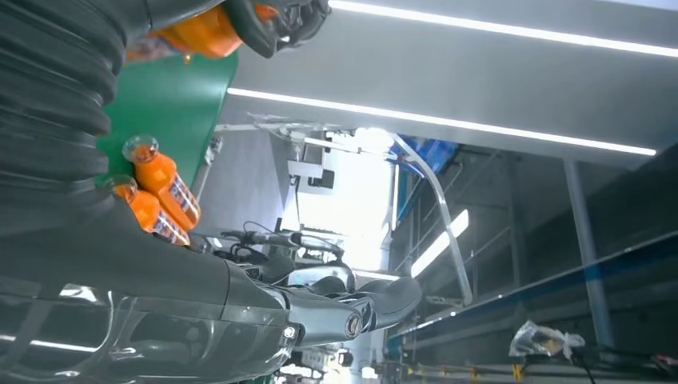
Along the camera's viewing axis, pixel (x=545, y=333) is 1.09 m out.
